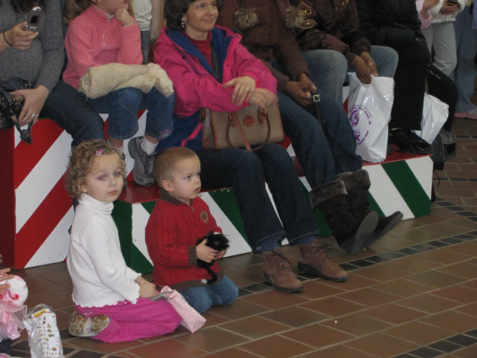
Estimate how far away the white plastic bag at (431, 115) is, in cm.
882.6
